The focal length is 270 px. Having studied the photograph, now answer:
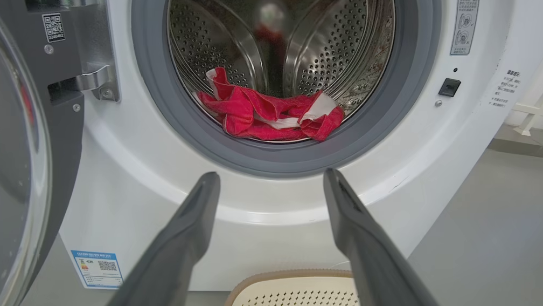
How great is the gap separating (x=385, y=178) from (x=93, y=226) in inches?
15.58

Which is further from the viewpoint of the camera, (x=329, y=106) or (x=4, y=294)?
(x=329, y=106)

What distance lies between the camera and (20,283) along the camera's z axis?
0.129 metres

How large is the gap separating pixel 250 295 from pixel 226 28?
469mm

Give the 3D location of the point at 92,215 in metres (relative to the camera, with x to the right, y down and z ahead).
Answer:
(-0.224, 0.078, 0.339)

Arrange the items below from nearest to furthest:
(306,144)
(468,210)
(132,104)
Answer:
1. (132,104)
2. (306,144)
3. (468,210)

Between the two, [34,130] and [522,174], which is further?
[522,174]

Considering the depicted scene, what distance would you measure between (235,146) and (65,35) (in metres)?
0.203

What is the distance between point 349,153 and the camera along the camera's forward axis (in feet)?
1.118

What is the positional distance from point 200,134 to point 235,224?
0.143 metres

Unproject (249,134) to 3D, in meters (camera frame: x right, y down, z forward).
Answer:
(-0.031, -0.026, 0.376)

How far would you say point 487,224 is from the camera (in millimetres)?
765

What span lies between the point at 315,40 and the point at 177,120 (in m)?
0.367

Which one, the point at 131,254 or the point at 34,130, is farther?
the point at 131,254

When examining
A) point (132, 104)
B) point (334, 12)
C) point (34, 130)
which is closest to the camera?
point (34, 130)

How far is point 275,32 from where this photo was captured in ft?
1.718

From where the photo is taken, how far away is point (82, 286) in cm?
46.3

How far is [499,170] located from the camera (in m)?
1.029

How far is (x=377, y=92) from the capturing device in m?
0.335

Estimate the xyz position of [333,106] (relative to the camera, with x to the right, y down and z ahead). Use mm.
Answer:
(95, -71, 398)

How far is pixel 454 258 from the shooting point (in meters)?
0.647

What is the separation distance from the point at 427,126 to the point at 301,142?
0.545 feet

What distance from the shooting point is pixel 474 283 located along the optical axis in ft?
1.972
